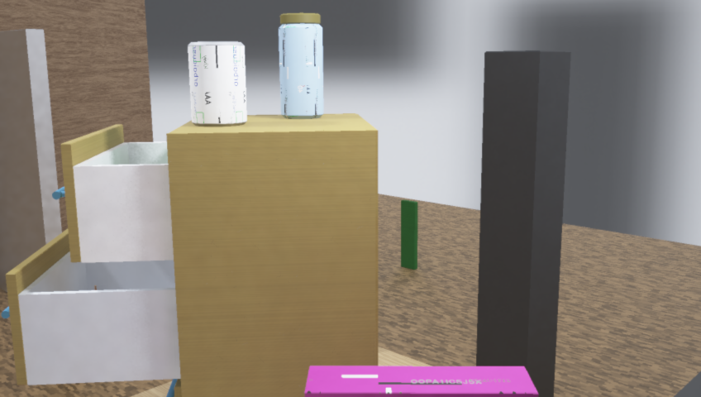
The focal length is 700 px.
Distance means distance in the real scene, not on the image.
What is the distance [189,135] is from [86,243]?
0.191 meters

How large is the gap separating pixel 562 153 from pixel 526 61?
13.71 inches

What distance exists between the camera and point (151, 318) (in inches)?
35.34

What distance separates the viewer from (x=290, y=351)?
905mm

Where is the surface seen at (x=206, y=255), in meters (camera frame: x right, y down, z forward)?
(-0.179, 0.071, 0.873)

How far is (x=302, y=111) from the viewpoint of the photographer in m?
1.032

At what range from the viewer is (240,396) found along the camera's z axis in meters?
0.912

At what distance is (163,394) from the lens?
123.7 centimetres

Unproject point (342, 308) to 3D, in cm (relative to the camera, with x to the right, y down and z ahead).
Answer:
(-1.0, 14.0, 90.0)

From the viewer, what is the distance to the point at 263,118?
105.8 centimetres

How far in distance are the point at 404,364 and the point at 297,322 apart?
512 millimetres

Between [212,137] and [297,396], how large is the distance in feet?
1.159

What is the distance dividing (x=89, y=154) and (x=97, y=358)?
265 mm

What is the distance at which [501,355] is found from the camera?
7.817 feet

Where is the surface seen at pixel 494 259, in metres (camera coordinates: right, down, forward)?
(0.482, 0.203, 2.345)

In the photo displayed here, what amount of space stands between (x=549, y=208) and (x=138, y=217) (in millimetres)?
1688

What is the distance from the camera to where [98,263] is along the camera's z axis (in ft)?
3.720

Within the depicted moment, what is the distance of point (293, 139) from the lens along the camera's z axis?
0.854 metres
